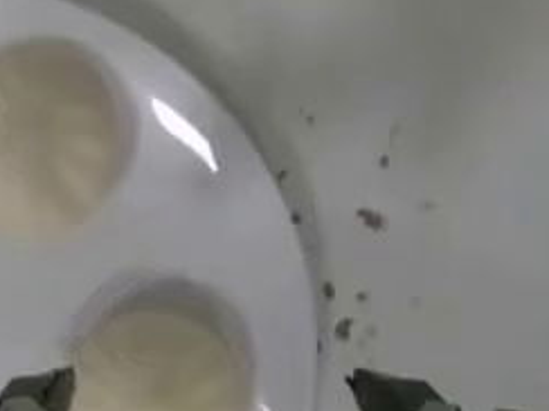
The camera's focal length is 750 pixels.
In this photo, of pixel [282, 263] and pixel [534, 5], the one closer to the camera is pixel [282, 263].
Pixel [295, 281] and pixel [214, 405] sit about seven centimetres from each other.
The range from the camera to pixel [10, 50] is thirty-one centimetres.
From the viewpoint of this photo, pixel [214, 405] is thirty-four centimetres away.
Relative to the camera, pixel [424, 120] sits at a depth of thirty-nine centimetres.
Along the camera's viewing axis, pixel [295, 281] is thirty-five centimetres out.
